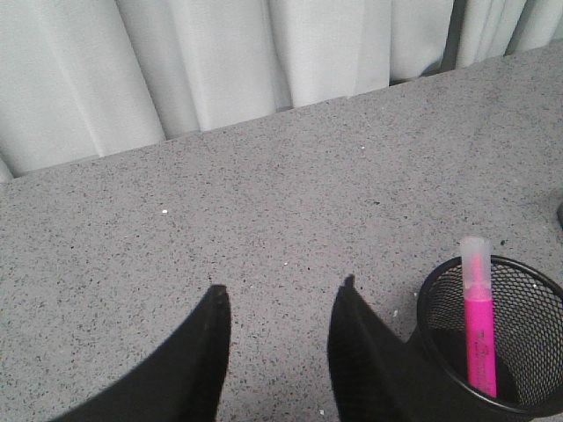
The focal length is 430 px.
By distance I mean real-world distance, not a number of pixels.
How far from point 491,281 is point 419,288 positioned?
9.6 centimetres

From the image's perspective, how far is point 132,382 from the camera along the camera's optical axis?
70 mm

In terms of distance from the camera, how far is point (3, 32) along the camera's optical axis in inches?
13.81

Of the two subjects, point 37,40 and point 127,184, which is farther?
point 127,184

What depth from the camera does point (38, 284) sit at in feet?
1.181

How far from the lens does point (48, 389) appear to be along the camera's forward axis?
0.304 m

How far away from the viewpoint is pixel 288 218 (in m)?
0.403

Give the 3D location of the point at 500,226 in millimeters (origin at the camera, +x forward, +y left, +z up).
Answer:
(395, -198, -30)

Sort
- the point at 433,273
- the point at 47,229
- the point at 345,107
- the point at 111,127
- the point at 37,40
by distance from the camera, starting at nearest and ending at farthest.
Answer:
the point at 433,273 → the point at 37,40 → the point at 47,229 → the point at 111,127 → the point at 345,107

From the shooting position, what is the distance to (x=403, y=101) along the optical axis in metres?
0.519

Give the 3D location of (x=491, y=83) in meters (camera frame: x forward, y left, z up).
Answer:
(0.539, -0.258, 0.136)

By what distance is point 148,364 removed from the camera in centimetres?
7.5

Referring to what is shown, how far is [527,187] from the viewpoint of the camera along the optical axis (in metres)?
0.425

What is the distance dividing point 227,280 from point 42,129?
24.0cm

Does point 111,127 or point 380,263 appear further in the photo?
point 111,127

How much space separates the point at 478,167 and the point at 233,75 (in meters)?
0.267

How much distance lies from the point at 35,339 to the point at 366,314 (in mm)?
320
